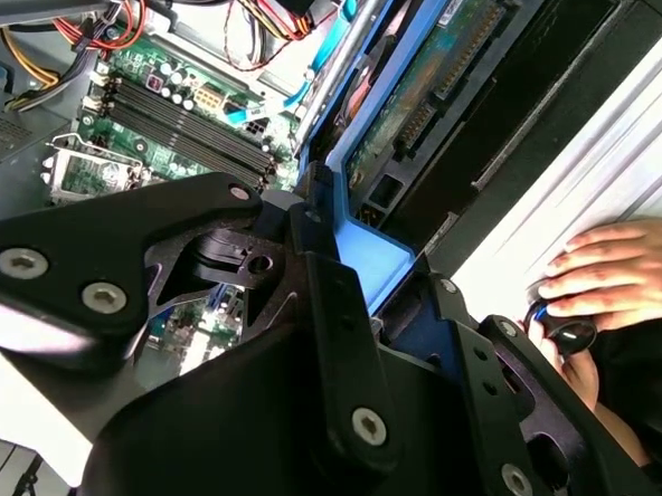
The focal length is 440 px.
1. Give the 3D distance separating the surface at (x=605, y=266) and the surface at (x=615, y=402). (Unit: cm)
42.1 cm
2. Depth ordering question: the surface at (x=57, y=32) in front of the surface at (x=233, y=235) relative to the camera? Answer yes or no.
no
3. Please report the distance between the lens and the surface at (x=472, y=125). (Unit: cm)
12.3 cm
4. If I drew a straight line from the surface at (x=94, y=482) to the surface at (x=57, y=32), how long would it be? (Unit: cm)
37.4 cm
5. For this image, is the surface at (x=615, y=402) less than 100 cm away from the camera? Answer yes or no.
yes
